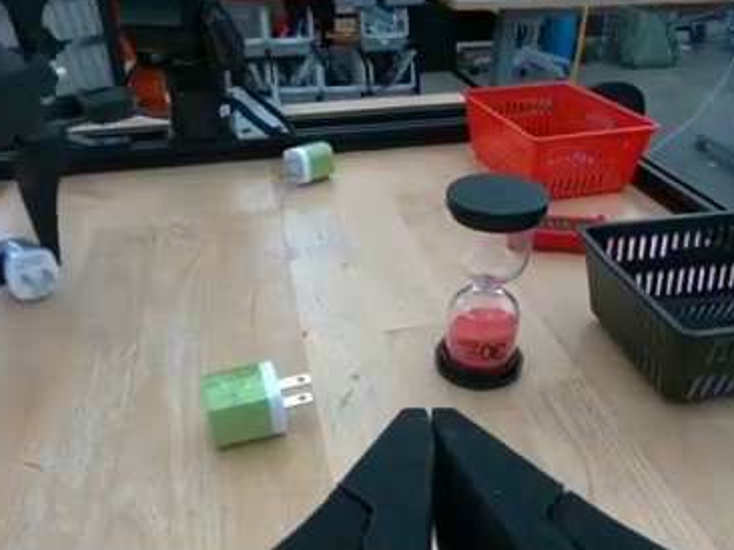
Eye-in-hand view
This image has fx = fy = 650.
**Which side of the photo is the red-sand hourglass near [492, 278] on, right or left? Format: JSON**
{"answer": "right"}

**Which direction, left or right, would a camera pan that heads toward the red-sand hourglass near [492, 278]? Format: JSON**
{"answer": "right"}

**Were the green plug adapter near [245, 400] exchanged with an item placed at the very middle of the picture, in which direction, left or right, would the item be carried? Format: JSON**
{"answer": "left"}

